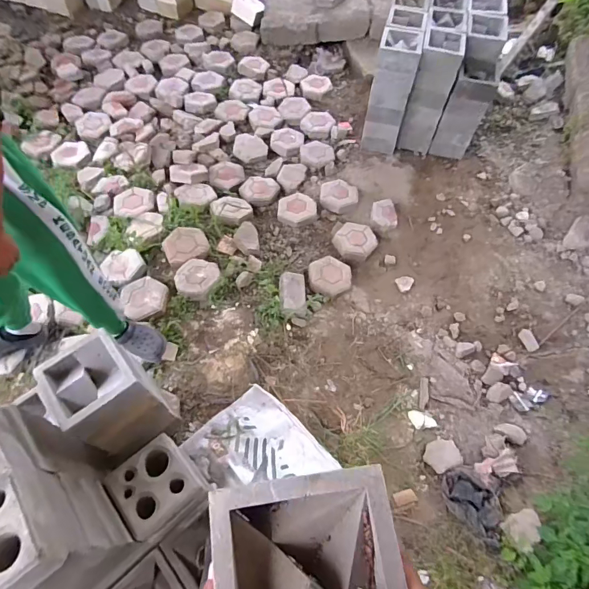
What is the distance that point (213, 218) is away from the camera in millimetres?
1965

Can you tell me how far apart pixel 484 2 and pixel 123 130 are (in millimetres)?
2119

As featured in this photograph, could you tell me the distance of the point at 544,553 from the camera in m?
1.126

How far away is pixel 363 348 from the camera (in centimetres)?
166.2

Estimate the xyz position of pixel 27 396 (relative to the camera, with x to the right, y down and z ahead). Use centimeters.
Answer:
(-85.8, 32.8, 125.1)

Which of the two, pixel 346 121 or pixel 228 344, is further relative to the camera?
pixel 346 121

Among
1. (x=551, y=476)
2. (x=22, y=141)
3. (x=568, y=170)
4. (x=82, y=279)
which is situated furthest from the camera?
(x=22, y=141)

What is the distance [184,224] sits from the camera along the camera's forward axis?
189.7 centimetres

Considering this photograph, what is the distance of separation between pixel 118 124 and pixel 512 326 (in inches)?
96.68

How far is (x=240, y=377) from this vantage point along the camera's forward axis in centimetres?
155.8

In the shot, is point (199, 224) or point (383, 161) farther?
point (383, 161)

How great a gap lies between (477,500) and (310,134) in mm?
2055

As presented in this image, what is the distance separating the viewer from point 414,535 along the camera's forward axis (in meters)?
1.265

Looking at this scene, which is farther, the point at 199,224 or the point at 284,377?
the point at 199,224

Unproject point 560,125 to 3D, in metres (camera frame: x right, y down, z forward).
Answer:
(1.556, -0.990, 2.278)

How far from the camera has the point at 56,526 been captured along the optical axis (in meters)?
0.765

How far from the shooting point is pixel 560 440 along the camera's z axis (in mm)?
1434

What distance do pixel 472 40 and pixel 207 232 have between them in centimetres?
162.2

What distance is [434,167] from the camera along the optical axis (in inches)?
90.50

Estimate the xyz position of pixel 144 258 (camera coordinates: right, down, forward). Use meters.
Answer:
(-0.694, -0.165, 1.804)

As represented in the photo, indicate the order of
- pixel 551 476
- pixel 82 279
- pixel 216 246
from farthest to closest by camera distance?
pixel 216 246 → pixel 551 476 → pixel 82 279

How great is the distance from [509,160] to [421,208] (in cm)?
66.0

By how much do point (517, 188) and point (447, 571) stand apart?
1880 mm
